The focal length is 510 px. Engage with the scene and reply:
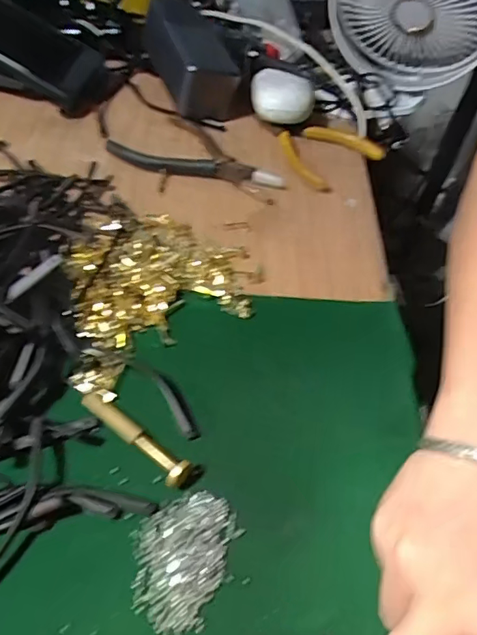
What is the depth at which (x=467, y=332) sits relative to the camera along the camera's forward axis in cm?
24.6

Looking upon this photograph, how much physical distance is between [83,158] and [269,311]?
231mm

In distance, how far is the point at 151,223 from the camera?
15.49 inches

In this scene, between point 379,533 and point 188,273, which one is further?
point 188,273

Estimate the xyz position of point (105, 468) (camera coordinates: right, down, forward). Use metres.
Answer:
(-0.071, 0.081, 0.273)

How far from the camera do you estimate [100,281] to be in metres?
0.345

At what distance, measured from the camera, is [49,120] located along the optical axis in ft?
1.550

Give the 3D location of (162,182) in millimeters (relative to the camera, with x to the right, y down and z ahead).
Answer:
(-63, -113, 424)

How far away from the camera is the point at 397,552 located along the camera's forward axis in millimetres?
199

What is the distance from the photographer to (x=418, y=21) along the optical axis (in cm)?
48.0

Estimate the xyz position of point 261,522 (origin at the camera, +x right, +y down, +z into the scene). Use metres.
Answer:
(0.012, 0.104, 0.259)

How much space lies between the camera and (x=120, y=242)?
0.371 metres

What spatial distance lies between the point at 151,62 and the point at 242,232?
26.7 cm

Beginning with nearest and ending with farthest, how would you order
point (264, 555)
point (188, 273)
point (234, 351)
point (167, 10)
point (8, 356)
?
1. point (264, 555)
2. point (8, 356)
3. point (234, 351)
4. point (188, 273)
5. point (167, 10)

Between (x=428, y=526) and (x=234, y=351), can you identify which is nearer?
(x=428, y=526)

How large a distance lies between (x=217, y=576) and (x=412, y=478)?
103 mm

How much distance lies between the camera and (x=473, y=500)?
0.195m

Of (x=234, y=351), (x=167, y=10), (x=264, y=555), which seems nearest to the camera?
(x=264, y=555)

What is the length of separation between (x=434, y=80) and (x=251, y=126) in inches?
7.87

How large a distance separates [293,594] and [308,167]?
335 mm

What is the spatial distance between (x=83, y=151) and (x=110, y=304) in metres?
0.189

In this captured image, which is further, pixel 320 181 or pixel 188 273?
pixel 320 181

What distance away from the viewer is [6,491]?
0.255m
